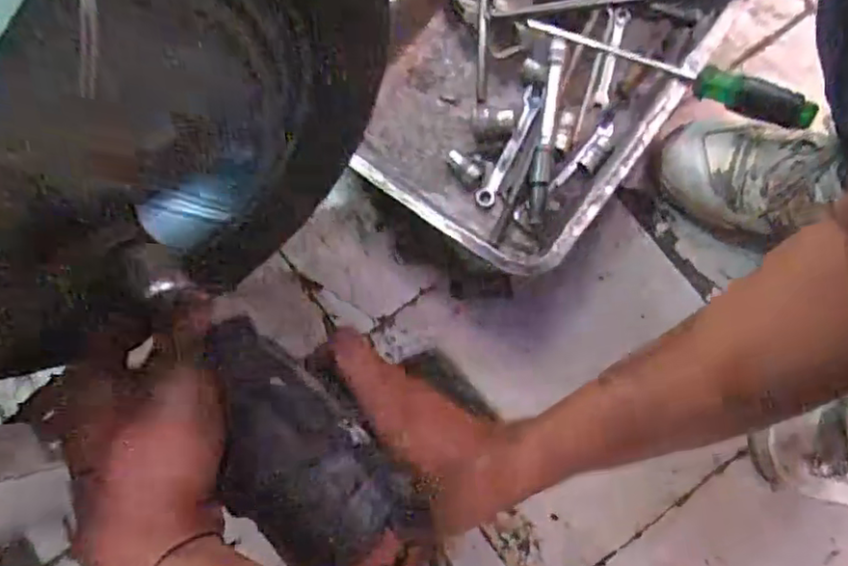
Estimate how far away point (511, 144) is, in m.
0.613
